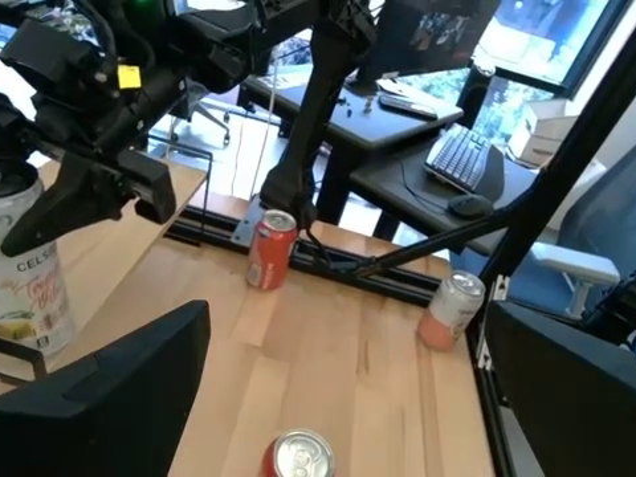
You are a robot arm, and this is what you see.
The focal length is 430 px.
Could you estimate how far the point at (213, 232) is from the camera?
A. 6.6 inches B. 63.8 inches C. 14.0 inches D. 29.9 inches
D
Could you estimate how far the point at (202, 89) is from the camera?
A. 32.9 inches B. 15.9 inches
B
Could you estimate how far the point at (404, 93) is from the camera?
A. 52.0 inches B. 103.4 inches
A
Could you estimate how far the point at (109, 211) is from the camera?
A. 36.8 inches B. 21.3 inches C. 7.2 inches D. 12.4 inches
D
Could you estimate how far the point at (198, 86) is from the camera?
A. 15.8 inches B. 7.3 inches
A
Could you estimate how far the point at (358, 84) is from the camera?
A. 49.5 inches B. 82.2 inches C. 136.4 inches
A
